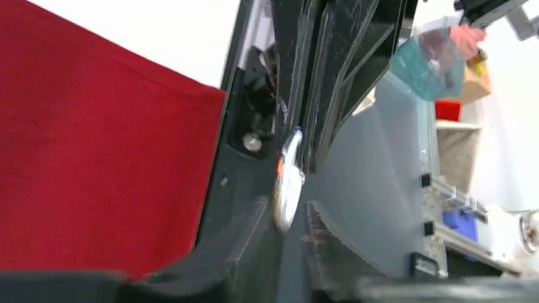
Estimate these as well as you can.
How far should the hand move laterally to line up with the red cloth at 104,136?
1. right: 228 millimetres
2. left: 228 millimetres
2
Looking down the gripper's axis, how far ahead of the tips is the red cloth at 104,136?
1. 435 millimetres
2. 223 millimetres
2
